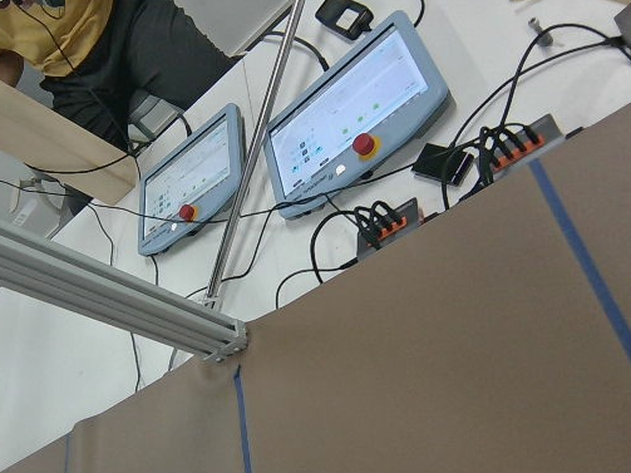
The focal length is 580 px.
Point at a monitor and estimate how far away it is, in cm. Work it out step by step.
Pixel: (387, 92)
Edge pixels: (272, 184), (428, 56)
Size in the image = √((428 − 272)² + (184 − 56)²) = 202 px
Real size ≈ 29.1 cm
Distance = focal length × real size ÷ size in the image = 580 × 29.1 ÷ 202 = 83.6 cm
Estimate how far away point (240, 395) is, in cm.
70.0
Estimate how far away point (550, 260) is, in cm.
49.2
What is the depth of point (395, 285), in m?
0.597
